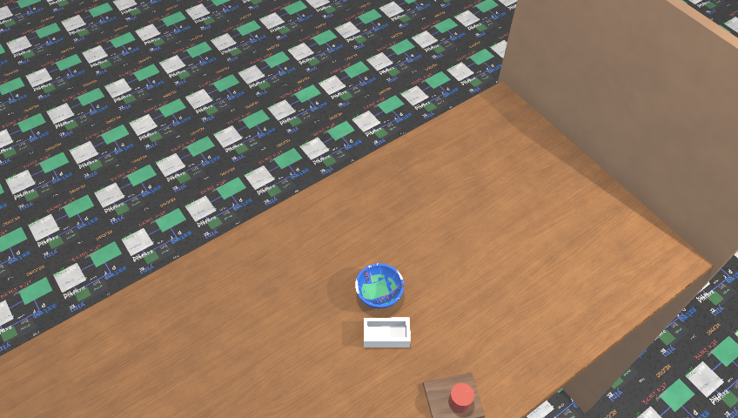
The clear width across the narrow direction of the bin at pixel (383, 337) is 3.0 centimeters.
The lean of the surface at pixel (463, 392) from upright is 90°.
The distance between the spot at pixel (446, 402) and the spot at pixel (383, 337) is 15.4 centimeters.
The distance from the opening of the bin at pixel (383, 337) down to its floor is 2.2 centimeters.
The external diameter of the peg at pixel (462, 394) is 3.7 centimeters.
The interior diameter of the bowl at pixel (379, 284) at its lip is 7.8 centimeters.
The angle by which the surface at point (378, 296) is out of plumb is 89°.
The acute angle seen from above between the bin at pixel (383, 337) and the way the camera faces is 89°.
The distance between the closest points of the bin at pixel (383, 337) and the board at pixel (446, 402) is 6.8 centimeters.
